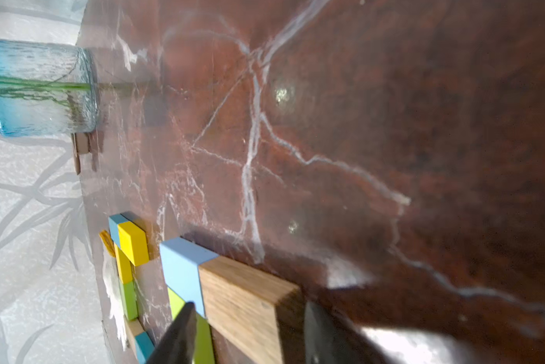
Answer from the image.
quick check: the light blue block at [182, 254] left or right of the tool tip Confirmed: left.
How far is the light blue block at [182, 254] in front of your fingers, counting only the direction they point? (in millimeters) 54 millimeters along the approach axis.
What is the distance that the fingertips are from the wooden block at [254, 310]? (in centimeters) The wooden block at [254, 310] is 0.7 centimeters away.
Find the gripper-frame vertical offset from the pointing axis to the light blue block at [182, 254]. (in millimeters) Shift 28 millimeters down.
